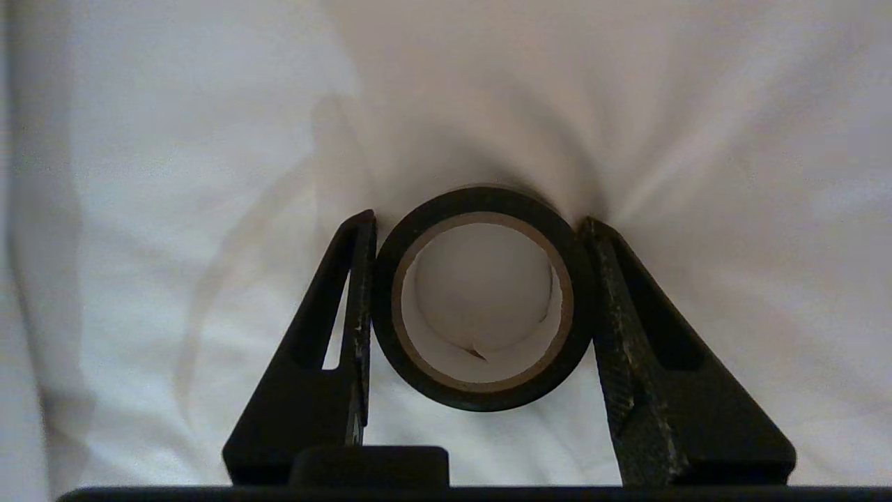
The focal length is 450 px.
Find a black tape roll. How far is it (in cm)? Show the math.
Position in the image: (481, 204)
Opposite edges: (481, 411), (485, 187)
Size in pixels = √((485 - 481)² + (411 - 187)²) = 224 px
Physical size ≈ 5.1 cm
Distance from the camera = focal length × physical size / size in pixels = 450 × 5.1 / 224 = 10.2 cm
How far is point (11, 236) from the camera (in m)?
0.14
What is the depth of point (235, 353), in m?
0.14
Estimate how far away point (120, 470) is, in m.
0.17
